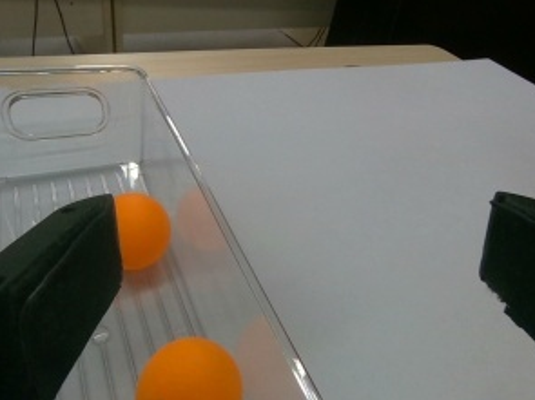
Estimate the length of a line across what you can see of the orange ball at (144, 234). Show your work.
Real size ≈ 3.7 cm
Edges: (140, 193), (147, 265)
Apparent size = sqrt((147 - 140)^2 + (265 - 193)^2) = 72 px
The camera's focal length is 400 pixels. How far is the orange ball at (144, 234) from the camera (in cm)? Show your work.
Depth = focal length * real size / apparent size = 400 * 3.7 / 72 = 20.6 cm
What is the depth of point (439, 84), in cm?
49.7
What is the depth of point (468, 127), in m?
0.424
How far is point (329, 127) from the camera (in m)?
0.366
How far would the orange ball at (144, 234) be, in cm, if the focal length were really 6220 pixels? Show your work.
Depth = focal length * real size / apparent size = 6220 * 3.7 / 72 = 319.6 cm
